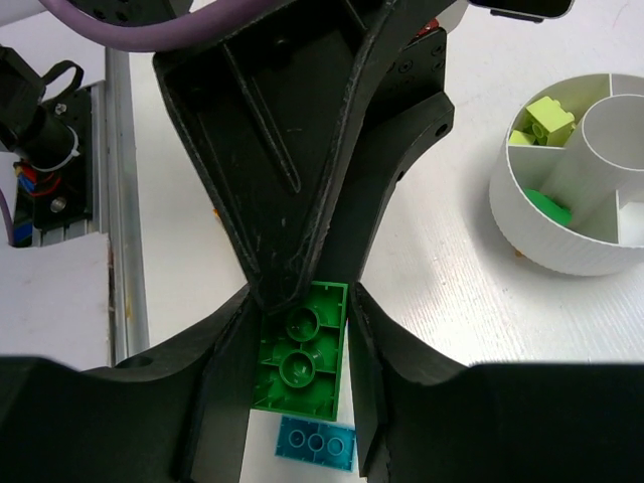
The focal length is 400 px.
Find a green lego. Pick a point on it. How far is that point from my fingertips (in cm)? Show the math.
Where the fingertips would meet: at (305, 291), depth ~ 14.9 cm
Green lego: at (303, 337), depth ~ 13.9 cm
Forward = object depth - fingertip depth = 13.9 - 14.9 = -1.0 cm
Right of the fingertips ~ 0.0 cm
Down from the fingertips ~ 1.5 cm
Straight-line distance = sqrt(forward**2 + right**2 + down**2) = sqrt((-1.0)**2 + 0.0**2 + 1.5**2) = 1.8 cm
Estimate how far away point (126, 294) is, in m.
0.42
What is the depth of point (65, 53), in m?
0.57
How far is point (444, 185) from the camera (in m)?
0.40
